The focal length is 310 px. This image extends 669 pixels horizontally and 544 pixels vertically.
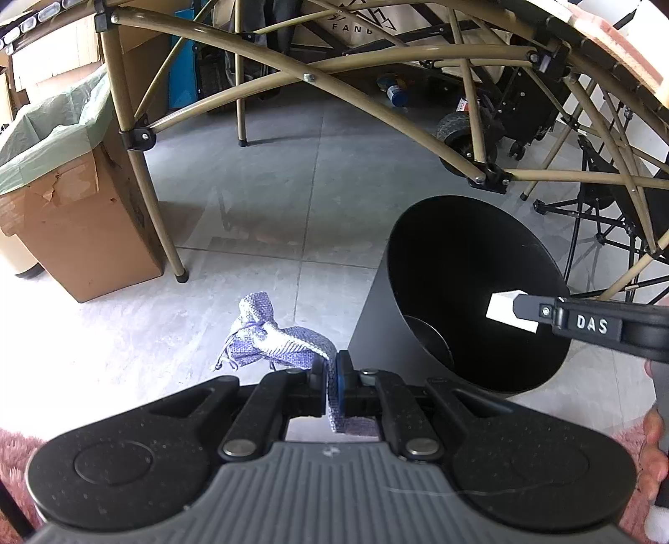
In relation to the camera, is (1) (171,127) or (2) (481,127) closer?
(2) (481,127)

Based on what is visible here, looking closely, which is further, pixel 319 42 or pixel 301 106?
pixel 301 106

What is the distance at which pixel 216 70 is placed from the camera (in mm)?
689

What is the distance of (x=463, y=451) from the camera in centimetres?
5.5

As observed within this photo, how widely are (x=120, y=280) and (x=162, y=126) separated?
1.116 feet

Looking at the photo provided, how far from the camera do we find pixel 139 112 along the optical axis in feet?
0.921

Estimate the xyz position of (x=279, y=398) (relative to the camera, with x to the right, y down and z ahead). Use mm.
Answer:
(-15, 33, 82)

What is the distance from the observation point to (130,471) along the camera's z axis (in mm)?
43

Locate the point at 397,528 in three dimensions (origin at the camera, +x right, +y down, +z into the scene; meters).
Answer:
(0.010, 0.039, 0.037)

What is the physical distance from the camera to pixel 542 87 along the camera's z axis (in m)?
0.482

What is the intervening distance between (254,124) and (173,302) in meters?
0.580

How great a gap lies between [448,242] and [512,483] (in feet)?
1.186

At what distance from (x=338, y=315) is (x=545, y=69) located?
0.470 meters

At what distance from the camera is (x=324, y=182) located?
0.707m

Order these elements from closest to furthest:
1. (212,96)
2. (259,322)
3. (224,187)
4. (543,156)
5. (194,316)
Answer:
1. (259,322)
2. (212,96)
3. (194,316)
4. (224,187)
5. (543,156)

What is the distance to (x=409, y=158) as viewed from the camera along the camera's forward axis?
806 millimetres

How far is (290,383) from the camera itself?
0.320 ft
